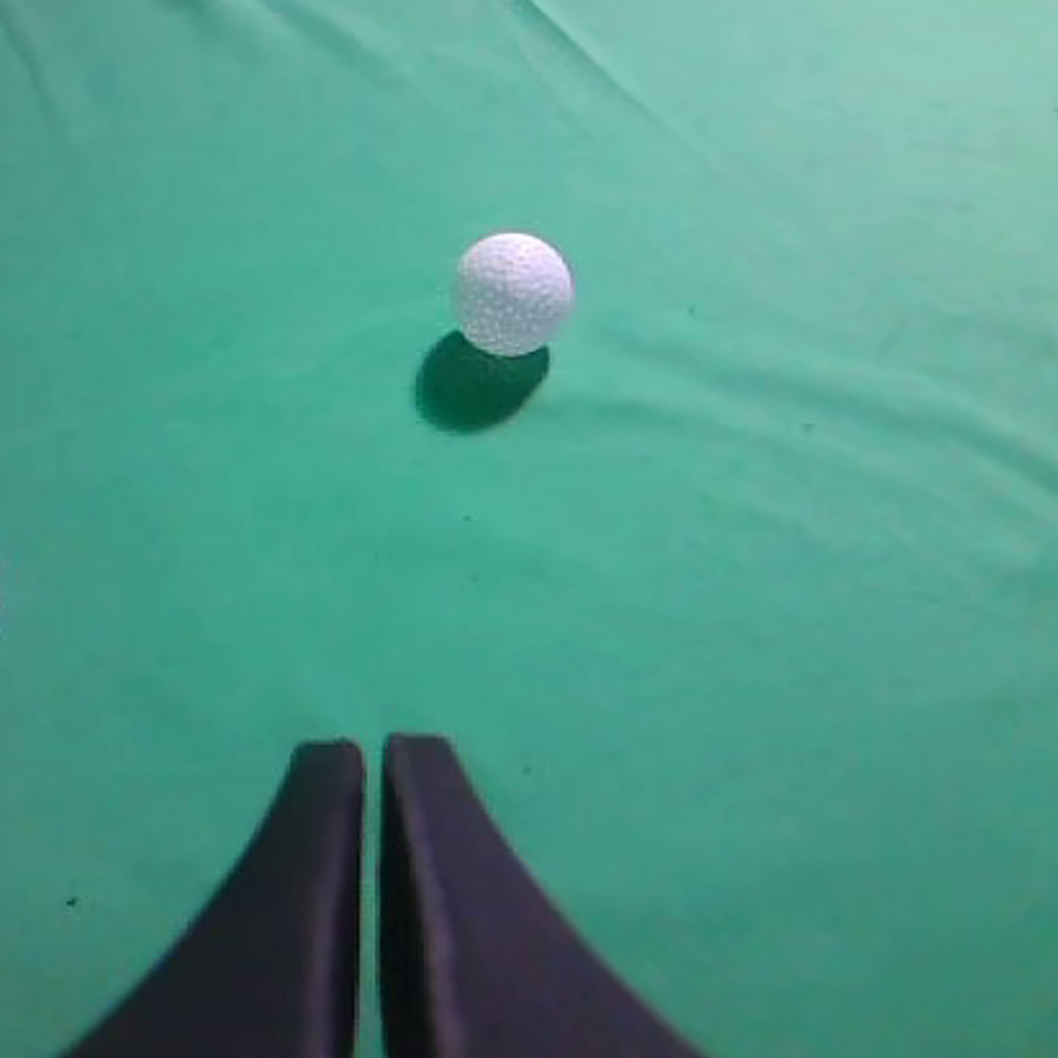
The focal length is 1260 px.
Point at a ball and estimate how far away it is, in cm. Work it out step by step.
Pixel: (517, 296)
Edges: (514, 234), (514, 355)
Span in pixels = 355 - 234 = 121 px
Actual span ≈ 3.8 cm
Depth = focal length · actual span / span in pixels = 1260 · 3.8 / 121 = 39.6 cm
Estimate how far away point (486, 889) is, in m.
0.089
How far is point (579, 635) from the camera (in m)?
0.346
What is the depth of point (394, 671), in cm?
34.3
